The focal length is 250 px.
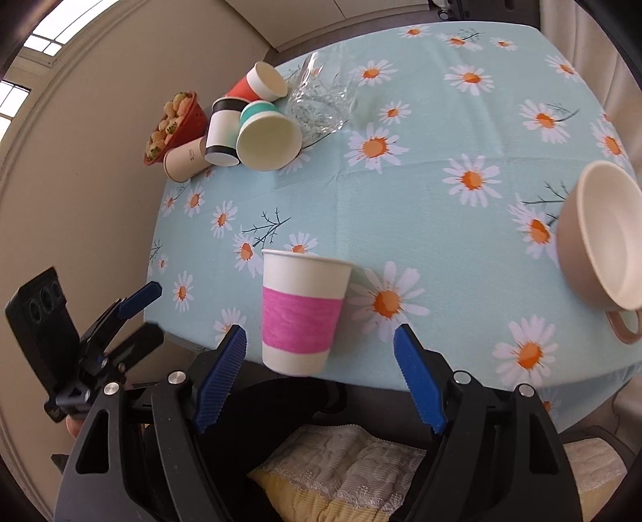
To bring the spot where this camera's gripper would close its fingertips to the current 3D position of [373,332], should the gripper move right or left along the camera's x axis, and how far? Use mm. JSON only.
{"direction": "right", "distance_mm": 45}

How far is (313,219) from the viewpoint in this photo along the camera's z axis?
0.809ft

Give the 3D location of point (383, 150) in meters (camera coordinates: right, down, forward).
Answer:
(0.066, -0.117, 0.222)

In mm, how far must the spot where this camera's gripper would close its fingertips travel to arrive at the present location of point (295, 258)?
56

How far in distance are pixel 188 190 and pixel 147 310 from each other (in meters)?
0.250

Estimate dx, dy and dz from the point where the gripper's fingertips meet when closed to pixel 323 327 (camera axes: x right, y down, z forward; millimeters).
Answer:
(3, 7, 47)

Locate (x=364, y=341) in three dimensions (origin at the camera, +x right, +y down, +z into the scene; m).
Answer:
(0.039, 0.062, 0.200)

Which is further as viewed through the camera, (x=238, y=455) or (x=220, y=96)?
(x=220, y=96)

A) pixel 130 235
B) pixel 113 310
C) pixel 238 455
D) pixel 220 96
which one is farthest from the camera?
pixel 220 96

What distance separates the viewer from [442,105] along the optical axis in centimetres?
19.6

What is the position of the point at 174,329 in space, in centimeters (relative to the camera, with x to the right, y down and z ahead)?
(-23.1, 10.0, 34.1)

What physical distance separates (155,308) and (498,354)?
19.90 inches

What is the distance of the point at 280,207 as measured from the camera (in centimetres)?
27.2

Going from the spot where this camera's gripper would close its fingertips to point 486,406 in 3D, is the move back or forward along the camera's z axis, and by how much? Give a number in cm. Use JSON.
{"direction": "back", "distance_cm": 7.4}

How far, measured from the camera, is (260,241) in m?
0.277

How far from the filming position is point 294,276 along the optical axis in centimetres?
16.5

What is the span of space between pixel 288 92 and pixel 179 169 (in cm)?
21.8

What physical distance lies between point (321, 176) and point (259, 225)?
9.2 cm

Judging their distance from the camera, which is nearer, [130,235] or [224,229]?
[224,229]

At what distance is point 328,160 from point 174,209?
32.5 cm

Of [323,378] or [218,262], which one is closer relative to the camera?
[323,378]

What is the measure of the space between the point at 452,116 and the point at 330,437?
55.6 centimetres

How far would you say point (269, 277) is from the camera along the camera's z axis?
0.573 ft

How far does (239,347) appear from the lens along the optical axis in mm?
107

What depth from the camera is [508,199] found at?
0.157 meters

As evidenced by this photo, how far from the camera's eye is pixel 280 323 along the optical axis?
0.171m

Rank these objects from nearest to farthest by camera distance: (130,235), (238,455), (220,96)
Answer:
1. (238,455)
2. (130,235)
3. (220,96)
